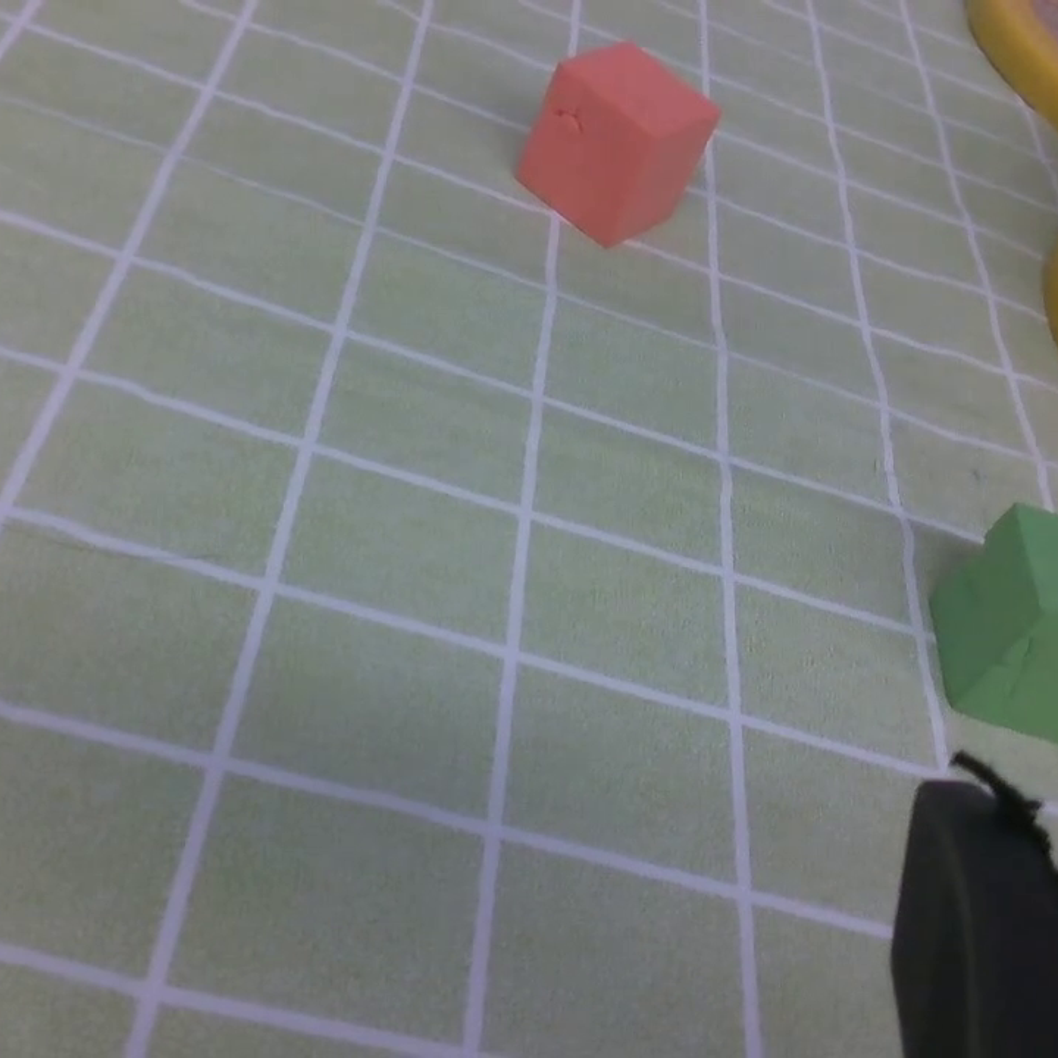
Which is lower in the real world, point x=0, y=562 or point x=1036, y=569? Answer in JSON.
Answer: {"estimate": "point x=0, y=562"}
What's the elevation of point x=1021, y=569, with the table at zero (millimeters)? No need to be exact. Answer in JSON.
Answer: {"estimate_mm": 31}
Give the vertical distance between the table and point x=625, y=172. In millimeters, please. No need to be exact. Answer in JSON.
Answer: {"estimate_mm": 22}
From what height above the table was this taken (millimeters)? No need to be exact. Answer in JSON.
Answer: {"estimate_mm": 193}
